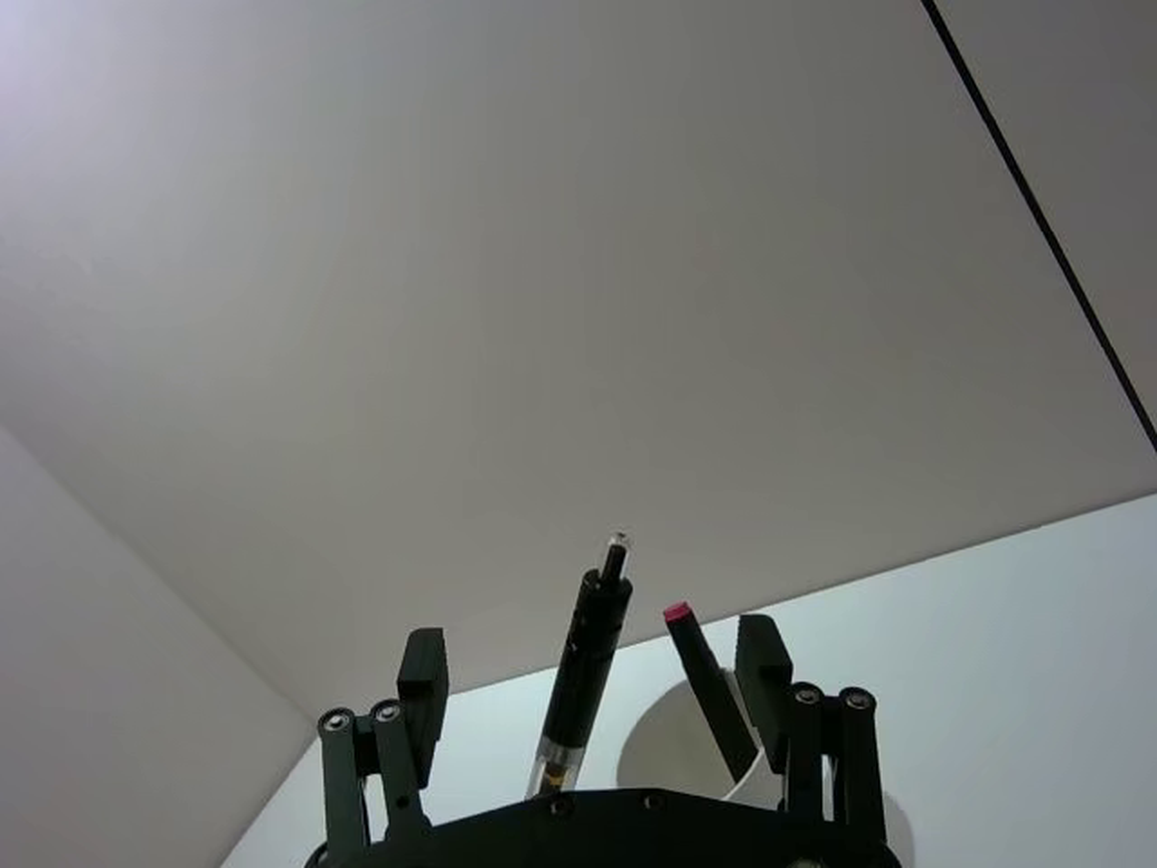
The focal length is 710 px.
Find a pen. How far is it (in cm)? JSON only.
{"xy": [583, 684], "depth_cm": 17.3}
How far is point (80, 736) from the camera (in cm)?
77.2
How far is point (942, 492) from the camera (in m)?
0.492
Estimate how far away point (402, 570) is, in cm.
73.1
